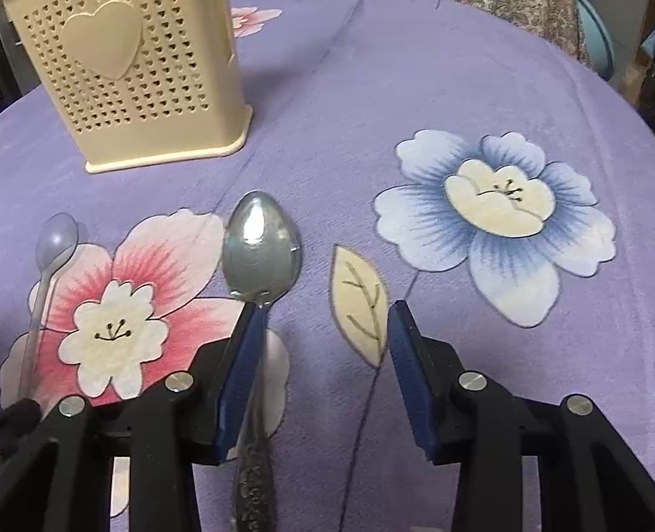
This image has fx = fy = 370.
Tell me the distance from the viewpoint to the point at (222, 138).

0.226 meters.

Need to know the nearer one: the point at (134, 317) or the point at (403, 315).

The point at (403, 315).

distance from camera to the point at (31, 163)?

0.262 meters.

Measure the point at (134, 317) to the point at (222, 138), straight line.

0.128 meters.

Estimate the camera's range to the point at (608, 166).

0.198 meters.

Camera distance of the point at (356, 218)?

0.191 meters.

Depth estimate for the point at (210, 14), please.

0.161 meters.

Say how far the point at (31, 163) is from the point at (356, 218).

0.314 meters.

